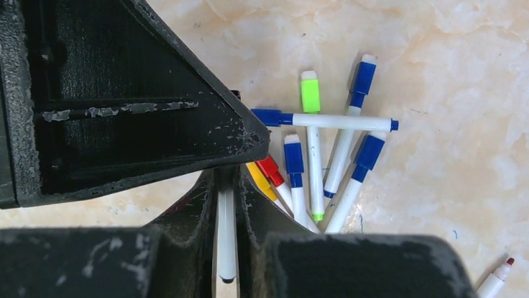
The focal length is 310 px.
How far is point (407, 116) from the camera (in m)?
0.23
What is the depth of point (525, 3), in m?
0.22
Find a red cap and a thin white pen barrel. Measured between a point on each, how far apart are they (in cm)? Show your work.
Red cap: at (273, 177), depth ≈ 23.8 cm
Thin white pen barrel: at (322, 121), depth ≈ 22.4 cm
Difference in the image plane ≈ 5.4 cm
Depth difference = 23.8 - 22.4 = 1.4 cm
Straight-line distance = sqrt(difference in the image plane^2 + depth difference^2) = sqrt(5.4^2 + 1.4^2) = 5.6 cm
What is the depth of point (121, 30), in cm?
9.4
